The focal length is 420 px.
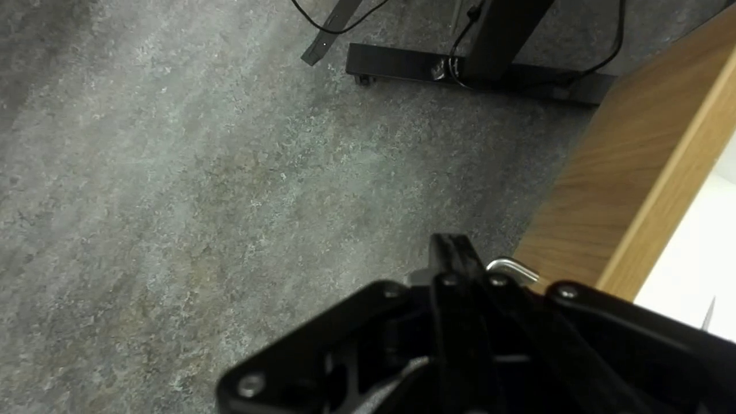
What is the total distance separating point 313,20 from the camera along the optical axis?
1.085m

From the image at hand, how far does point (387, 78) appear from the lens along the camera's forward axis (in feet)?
3.508

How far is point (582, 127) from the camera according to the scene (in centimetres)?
102.0

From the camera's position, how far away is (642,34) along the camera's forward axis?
100.1 cm

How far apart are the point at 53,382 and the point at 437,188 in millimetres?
1143

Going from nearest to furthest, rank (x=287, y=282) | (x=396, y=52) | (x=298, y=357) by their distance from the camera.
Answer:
(x=298, y=357)
(x=396, y=52)
(x=287, y=282)

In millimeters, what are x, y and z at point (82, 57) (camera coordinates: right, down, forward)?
(-778, -408, 1144)

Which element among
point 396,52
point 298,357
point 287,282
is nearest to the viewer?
point 298,357

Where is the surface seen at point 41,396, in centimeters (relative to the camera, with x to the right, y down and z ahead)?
(-88.0, 50.8, 113.3)

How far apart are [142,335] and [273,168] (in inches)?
22.11

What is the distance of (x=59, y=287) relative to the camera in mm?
1130

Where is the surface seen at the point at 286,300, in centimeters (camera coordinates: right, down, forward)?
(-21.3, 23.8, 108.1)

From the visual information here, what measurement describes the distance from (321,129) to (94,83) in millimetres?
635

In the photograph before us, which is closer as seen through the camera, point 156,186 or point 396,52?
point 396,52

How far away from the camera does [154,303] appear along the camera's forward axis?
1111 mm

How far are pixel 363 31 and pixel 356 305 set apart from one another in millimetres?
1064

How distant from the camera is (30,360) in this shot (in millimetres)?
1135

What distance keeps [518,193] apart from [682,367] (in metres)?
0.990

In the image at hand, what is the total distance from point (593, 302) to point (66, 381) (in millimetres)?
1407

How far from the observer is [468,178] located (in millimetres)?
1051

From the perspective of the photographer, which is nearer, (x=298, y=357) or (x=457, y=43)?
(x=298, y=357)

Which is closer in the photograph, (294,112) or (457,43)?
(457,43)

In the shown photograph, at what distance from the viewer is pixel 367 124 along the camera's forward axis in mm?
1078
